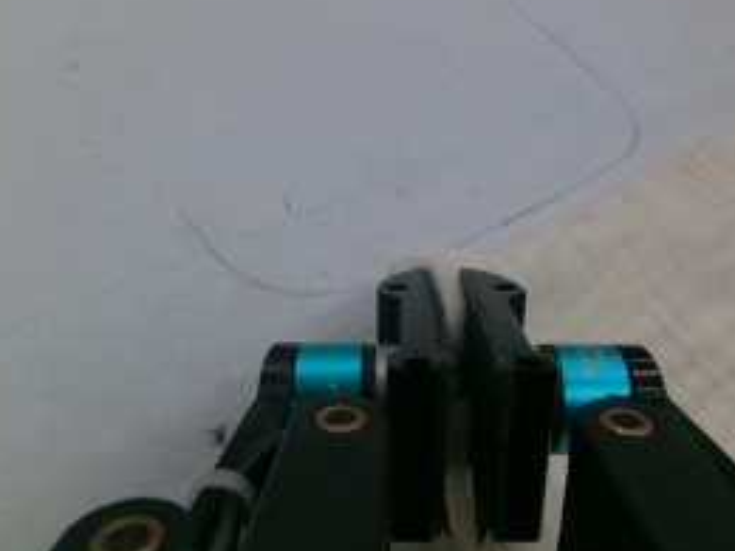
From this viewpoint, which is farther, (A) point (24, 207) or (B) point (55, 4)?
(B) point (55, 4)

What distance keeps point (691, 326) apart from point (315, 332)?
89mm

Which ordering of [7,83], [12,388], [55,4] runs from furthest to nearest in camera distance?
[55,4], [7,83], [12,388]

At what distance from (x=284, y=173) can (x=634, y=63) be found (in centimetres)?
14.3

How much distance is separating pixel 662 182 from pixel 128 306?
151 mm

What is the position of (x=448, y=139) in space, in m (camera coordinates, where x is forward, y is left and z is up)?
(0.175, -0.023, 0.039)

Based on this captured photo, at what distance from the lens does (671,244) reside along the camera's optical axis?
164 millimetres

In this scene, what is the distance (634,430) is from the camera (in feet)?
0.224

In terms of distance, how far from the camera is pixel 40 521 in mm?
100

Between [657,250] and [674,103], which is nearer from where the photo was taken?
[657,250]

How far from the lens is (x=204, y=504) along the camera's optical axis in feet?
0.201

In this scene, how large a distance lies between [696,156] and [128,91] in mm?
169

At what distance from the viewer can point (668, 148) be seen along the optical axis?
19.3cm

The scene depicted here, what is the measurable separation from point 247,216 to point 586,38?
0.152 m

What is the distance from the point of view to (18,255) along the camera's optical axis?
0.129 meters

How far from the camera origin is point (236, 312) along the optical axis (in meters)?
0.130

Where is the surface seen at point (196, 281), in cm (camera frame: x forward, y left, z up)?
(13.3, 3.7, -0.1)

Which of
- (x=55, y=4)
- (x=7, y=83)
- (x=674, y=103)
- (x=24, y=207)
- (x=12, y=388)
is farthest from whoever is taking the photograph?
(x=674, y=103)

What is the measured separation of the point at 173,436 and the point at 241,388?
0.015 m

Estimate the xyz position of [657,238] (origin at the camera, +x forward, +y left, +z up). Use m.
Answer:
(0.164, -0.079, 0.010)

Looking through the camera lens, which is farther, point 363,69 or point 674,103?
point 674,103

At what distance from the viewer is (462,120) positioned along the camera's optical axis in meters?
0.182

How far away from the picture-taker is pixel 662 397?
0.258ft
